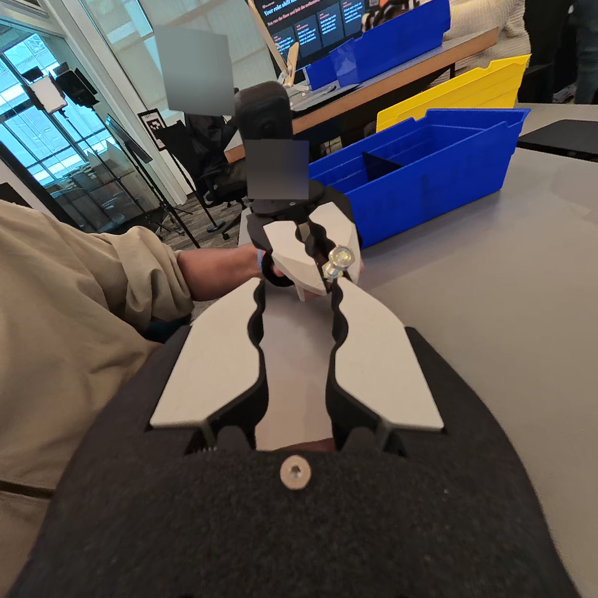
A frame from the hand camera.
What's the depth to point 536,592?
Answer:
37 millimetres
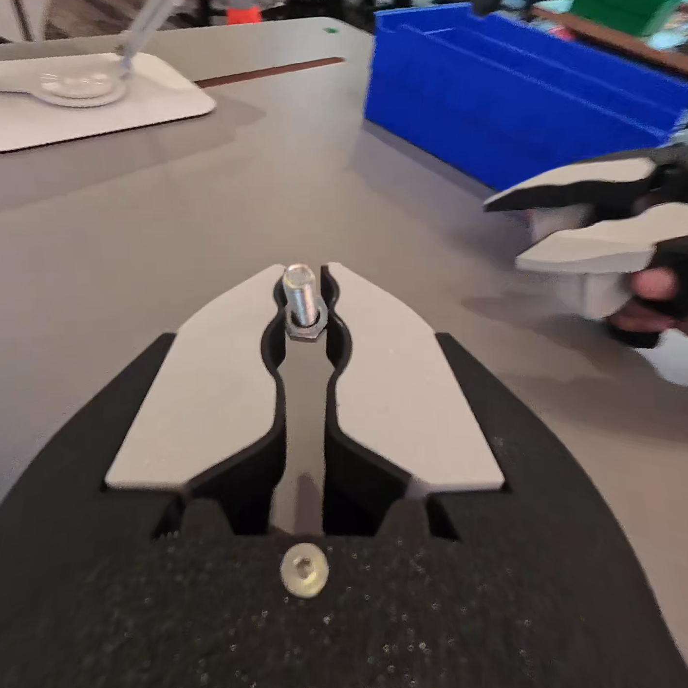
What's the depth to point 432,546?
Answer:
57 millimetres
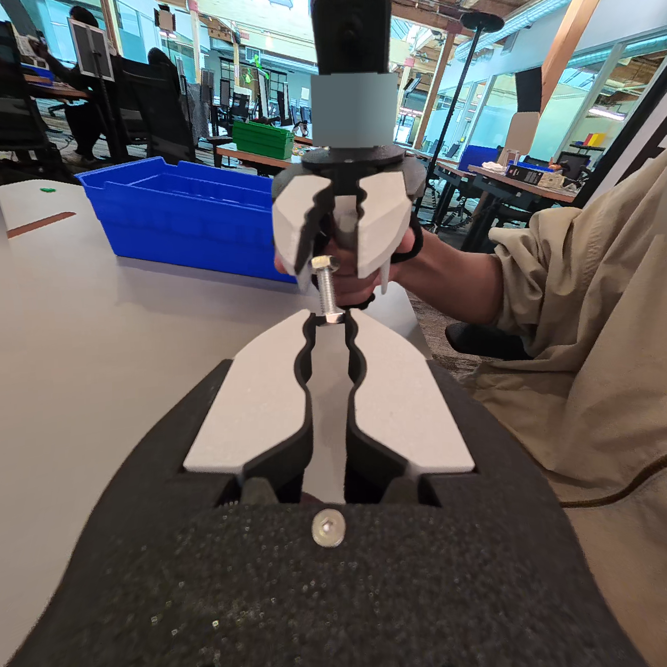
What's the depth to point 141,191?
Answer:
336 millimetres
